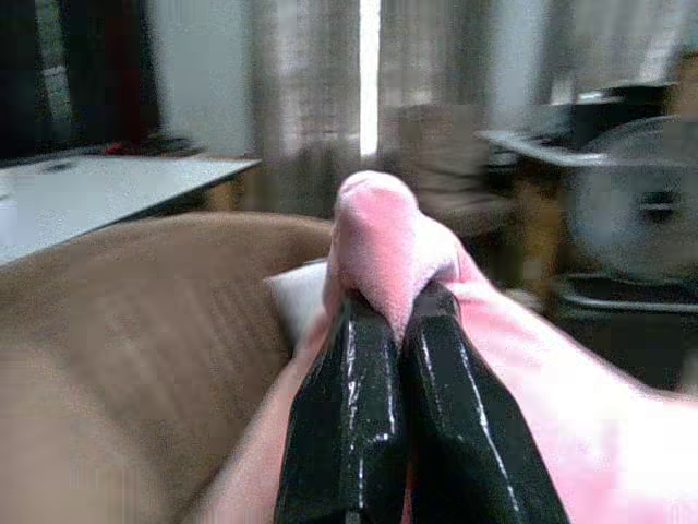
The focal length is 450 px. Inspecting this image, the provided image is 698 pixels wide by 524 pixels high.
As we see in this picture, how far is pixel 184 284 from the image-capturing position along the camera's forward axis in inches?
27.80

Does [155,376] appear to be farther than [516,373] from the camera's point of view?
Yes

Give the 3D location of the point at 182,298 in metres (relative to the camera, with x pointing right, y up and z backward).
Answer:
(-0.264, -0.057, -0.691)

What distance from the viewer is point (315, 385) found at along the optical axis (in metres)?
0.066

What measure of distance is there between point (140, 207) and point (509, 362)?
93.7cm

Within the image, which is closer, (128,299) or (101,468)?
(101,468)

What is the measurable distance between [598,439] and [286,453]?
7.6 cm

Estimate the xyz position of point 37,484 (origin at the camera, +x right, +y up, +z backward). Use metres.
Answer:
(-0.287, -0.203, -0.406)

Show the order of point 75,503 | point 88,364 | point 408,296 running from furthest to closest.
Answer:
1. point 88,364
2. point 75,503
3. point 408,296

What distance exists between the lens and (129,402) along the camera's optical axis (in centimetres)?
57.2

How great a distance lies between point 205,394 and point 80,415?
0.190 meters

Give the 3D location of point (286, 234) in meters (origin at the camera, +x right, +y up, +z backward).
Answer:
(-0.129, 0.054, -0.872)

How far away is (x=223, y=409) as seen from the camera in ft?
2.291

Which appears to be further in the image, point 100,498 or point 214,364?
point 214,364

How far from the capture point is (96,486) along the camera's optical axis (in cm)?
48.2

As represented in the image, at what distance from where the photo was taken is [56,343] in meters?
0.527

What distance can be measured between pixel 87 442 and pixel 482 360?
0.569 meters

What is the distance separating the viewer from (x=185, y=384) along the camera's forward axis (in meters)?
0.651

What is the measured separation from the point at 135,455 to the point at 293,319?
11.05 inches

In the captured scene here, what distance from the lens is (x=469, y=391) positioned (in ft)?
0.209

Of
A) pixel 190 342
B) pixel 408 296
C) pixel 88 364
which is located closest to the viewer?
pixel 408 296

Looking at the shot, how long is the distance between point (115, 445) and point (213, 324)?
0.225 meters

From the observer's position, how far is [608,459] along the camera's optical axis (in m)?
0.096
